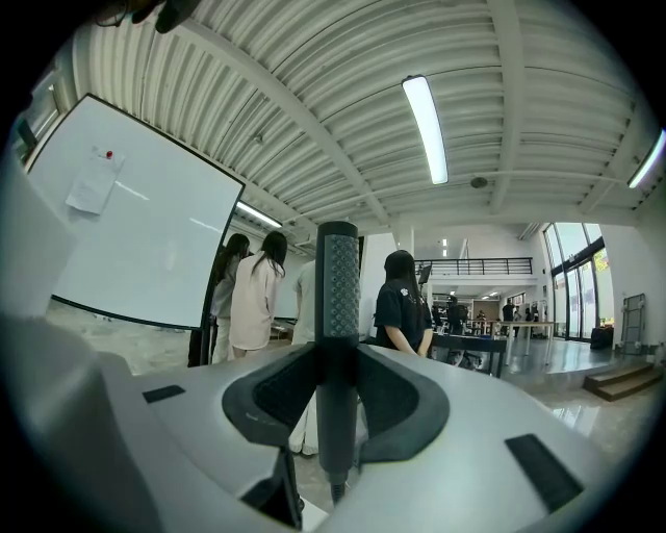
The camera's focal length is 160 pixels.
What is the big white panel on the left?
It is a whiteboard with a dark frame.
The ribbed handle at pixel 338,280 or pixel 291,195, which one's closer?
That would be the ribbed handle at pixel 338,280.
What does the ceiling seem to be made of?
It looks like white-painted corrugated metal.
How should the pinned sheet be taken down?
Remove the red pin first, gently.
